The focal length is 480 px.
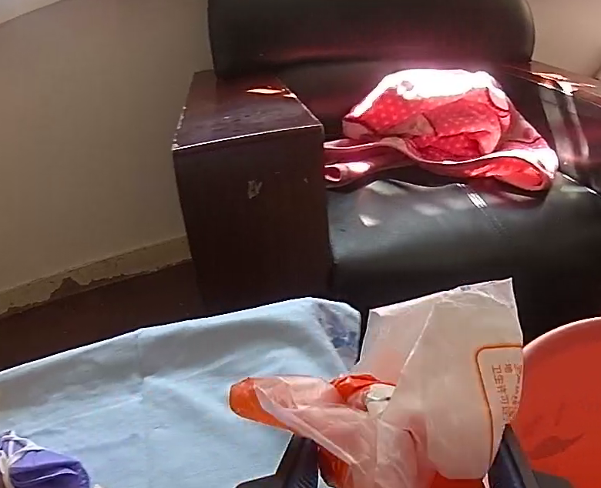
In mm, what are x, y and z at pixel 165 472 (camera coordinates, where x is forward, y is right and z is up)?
(240, -82, -124)

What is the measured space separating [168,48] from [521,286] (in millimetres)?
973

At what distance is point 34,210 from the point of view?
3.913 feet

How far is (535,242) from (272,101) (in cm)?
46.2

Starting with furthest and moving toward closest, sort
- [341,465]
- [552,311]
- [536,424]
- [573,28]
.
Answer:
[573,28], [552,311], [536,424], [341,465]

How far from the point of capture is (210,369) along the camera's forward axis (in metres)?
0.303

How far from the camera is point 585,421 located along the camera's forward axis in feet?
0.898

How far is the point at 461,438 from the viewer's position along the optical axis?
9.0cm

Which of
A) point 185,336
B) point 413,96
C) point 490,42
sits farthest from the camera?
point 490,42

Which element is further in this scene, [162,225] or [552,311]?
[162,225]

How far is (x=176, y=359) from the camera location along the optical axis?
1.018 feet

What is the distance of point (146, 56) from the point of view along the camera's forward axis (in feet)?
3.560

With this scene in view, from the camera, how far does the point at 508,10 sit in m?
1.016

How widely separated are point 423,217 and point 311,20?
1.819 feet

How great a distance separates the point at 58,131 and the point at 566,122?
119.1 centimetres

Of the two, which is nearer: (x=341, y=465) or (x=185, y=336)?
(x=341, y=465)

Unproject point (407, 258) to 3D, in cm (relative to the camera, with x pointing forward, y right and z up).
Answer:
(65.3, 15.0, -1.9)

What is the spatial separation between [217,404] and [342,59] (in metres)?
0.896

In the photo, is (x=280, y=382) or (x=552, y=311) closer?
(x=280, y=382)

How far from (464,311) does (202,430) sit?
206 mm

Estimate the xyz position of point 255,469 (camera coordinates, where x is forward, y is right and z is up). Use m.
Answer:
(0.235, -0.028, -0.119)

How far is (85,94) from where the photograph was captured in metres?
1.084

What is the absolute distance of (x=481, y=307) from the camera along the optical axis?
0.358 feet
